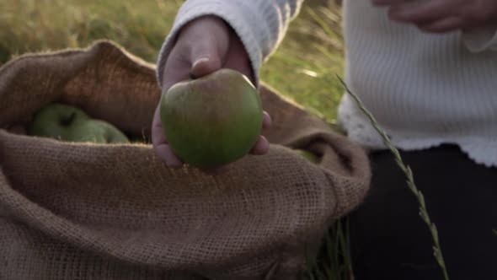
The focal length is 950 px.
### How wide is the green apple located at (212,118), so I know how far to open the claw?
8.0 cm

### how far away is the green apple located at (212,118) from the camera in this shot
75.0 cm

